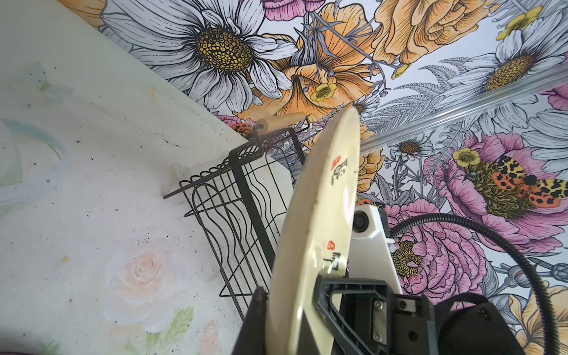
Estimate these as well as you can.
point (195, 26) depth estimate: 35.3 centimetres
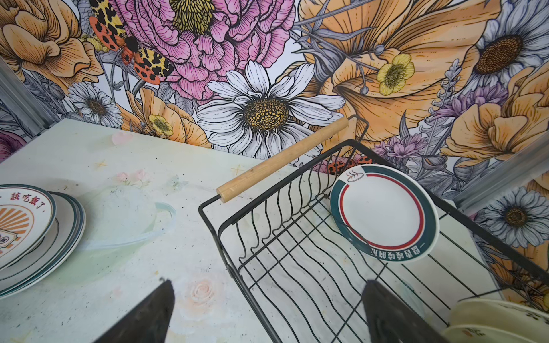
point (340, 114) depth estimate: 41.2 centimetres
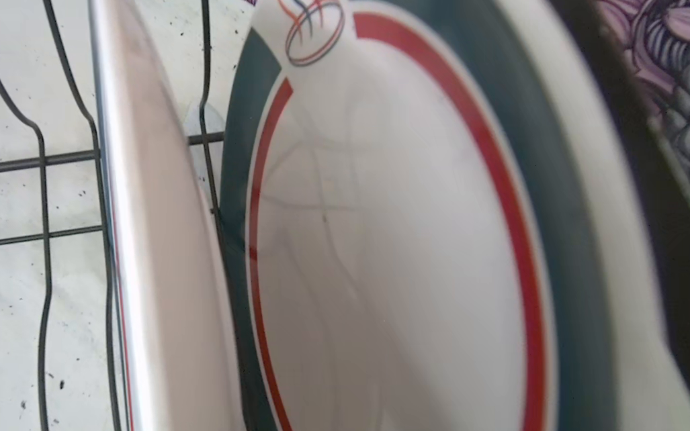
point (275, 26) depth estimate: 13.3 centimetres
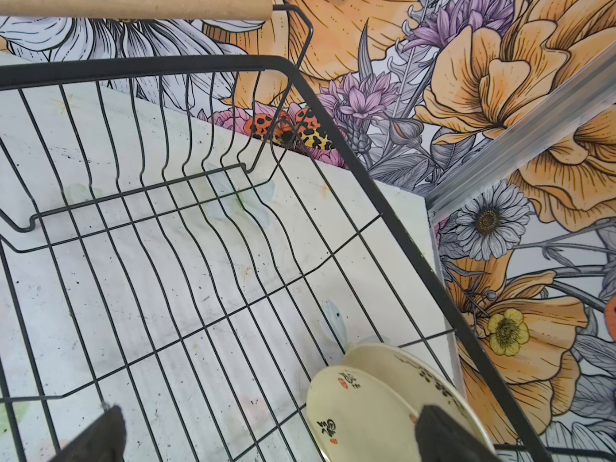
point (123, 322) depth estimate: 27.8 centimetres
